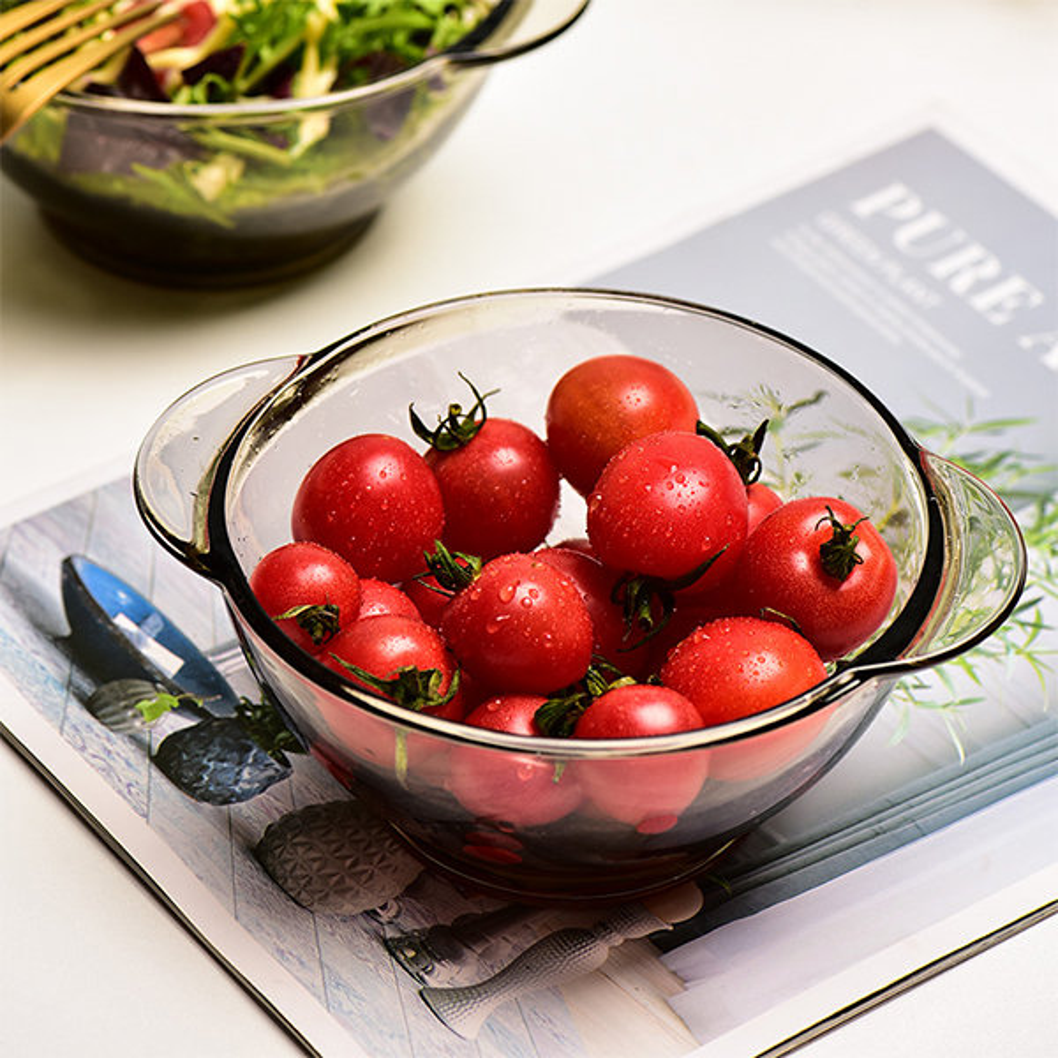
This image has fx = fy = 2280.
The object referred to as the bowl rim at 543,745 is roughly 18 centimeters long.
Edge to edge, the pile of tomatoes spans 15 centimeters.
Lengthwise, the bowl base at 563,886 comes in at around 8 centimeters.
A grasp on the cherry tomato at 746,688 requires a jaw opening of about 3 centimeters.
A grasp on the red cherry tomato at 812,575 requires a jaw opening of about 4 centimeters.
